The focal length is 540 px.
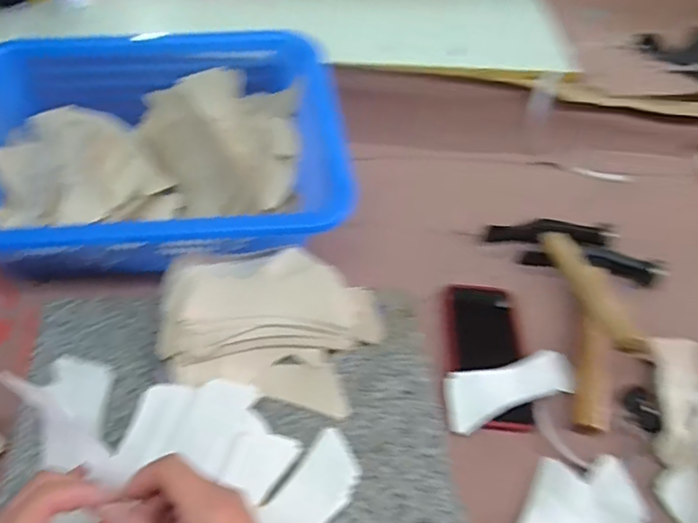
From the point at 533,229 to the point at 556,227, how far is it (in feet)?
0.084

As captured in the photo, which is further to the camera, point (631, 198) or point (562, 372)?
point (631, 198)

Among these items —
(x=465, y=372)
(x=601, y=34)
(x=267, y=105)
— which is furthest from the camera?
(x=601, y=34)

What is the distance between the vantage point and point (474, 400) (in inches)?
21.22

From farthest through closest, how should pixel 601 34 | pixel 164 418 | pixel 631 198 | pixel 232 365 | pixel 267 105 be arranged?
1. pixel 601 34
2. pixel 631 198
3. pixel 267 105
4. pixel 232 365
5. pixel 164 418

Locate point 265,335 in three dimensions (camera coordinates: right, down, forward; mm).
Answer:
(-82, 71, 506)

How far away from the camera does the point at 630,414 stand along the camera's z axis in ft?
1.850

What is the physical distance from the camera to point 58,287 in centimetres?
56.6

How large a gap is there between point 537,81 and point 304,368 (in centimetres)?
49.8

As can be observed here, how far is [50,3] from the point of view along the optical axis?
75.4cm

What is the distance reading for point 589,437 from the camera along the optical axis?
53.9 centimetres

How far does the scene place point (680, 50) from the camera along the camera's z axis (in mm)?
933

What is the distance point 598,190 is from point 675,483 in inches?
15.95

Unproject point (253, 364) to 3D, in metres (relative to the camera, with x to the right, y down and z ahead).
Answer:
(-0.095, 0.100, 0.510)

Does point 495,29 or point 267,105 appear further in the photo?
point 495,29

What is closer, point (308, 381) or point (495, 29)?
point (308, 381)

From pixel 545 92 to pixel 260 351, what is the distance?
20.33 inches

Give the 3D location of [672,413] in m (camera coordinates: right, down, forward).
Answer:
(0.301, 0.147, 0.563)

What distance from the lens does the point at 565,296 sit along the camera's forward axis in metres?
0.643

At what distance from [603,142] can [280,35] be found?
47.8 cm

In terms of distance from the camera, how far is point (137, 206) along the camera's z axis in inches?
23.37

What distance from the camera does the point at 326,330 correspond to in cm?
52.2

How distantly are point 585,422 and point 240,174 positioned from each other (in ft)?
1.397
